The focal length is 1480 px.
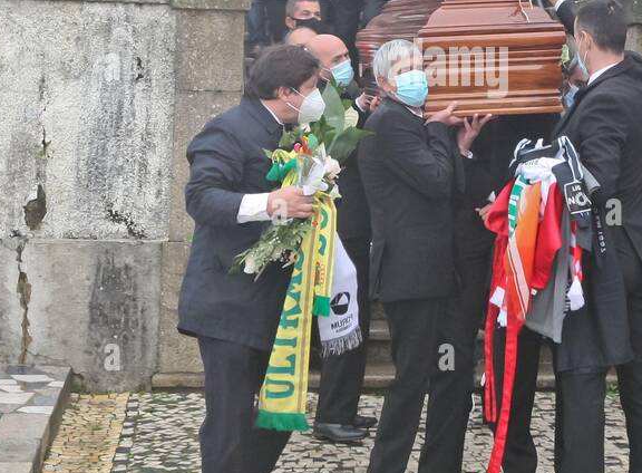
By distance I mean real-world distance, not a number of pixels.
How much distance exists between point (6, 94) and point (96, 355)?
5.27 ft

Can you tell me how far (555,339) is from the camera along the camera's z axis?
221 inches

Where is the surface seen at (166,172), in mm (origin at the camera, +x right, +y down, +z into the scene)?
(-900, -378, 8747)

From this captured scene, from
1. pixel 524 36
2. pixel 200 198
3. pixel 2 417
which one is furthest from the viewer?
pixel 2 417

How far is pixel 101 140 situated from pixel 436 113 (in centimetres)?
320

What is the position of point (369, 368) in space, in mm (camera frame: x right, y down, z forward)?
(287, 770, 8719)

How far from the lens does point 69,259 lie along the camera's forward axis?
8756mm

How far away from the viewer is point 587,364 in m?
5.63

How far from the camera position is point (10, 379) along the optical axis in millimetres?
8396

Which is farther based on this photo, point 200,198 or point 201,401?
point 201,401

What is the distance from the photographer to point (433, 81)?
6.21 metres

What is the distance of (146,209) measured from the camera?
877 cm

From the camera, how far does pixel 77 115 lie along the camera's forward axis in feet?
28.8

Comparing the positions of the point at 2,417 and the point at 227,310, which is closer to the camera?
the point at 227,310

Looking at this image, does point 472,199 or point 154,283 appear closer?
point 472,199

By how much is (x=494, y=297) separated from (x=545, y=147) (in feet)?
2.04

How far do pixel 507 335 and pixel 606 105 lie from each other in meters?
1.01

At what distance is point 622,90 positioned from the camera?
5.61m

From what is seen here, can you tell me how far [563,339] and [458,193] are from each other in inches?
36.0

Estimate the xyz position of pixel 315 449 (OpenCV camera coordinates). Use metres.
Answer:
(-0.02, 1.02, 7.26)

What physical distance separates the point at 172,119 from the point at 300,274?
3497 mm

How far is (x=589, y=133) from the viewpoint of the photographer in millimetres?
5595

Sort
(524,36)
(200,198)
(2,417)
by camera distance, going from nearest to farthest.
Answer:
(200,198) < (524,36) < (2,417)
